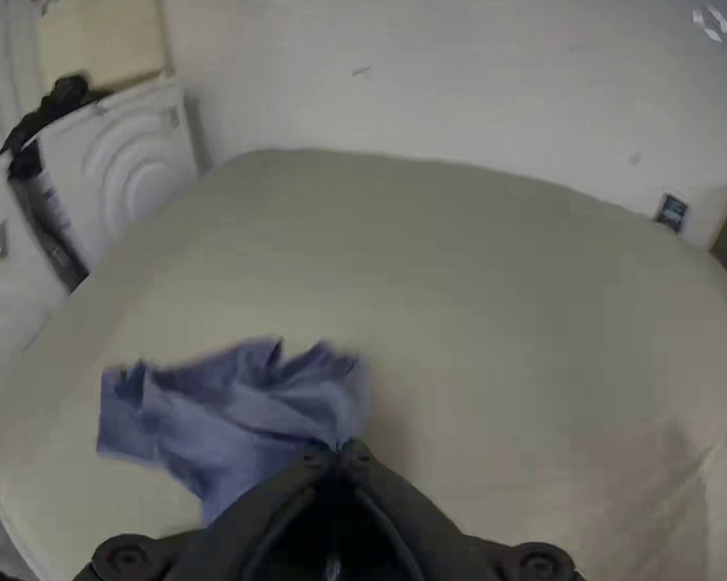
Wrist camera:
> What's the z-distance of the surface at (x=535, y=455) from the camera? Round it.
The z-distance from the camera to the surface at (x=535, y=455) is 25cm.
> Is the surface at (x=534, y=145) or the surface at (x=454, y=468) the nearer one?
Comparing the surface at (x=534, y=145) with the surface at (x=454, y=468), the nearer to the camera is the surface at (x=454, y=468).
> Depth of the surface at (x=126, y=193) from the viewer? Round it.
Seen from the camera, the surface at (x=126, y=193) lies at a depth of 66cm.
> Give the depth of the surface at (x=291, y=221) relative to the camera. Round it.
Measured from the camera, the surface at (x=291, y=221) is 63cm away.
